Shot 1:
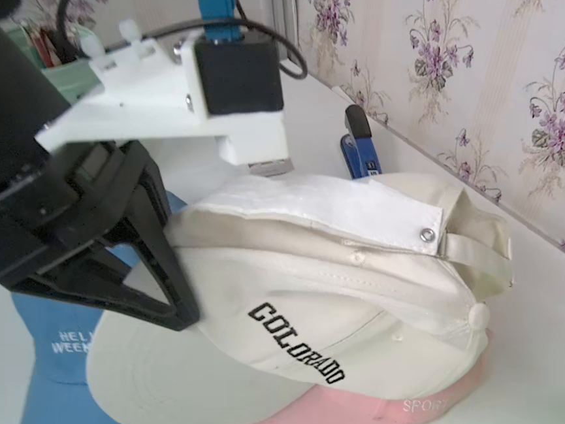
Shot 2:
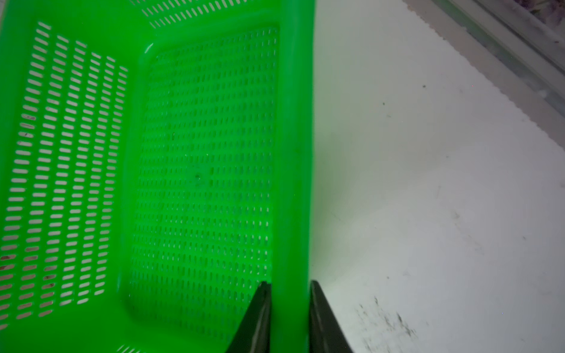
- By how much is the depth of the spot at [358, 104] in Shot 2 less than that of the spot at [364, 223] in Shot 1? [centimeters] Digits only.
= 5.5
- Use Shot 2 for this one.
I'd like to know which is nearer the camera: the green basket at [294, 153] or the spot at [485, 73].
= green basket at [294, 153]
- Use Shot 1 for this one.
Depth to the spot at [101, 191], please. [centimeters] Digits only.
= 19.3
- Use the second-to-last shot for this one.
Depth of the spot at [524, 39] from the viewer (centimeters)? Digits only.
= 50.4
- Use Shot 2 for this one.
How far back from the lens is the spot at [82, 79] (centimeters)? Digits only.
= 19.2
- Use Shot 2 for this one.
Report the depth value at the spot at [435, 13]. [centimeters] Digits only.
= 15.8
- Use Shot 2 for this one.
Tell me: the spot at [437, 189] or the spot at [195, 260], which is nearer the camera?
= spot at [437, 189]
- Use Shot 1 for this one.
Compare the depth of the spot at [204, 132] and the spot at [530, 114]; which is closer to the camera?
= spot at [204, 132]
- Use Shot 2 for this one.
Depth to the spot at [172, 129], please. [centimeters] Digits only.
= 21.9
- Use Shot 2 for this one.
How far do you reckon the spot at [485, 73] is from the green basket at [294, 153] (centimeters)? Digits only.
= 17.0
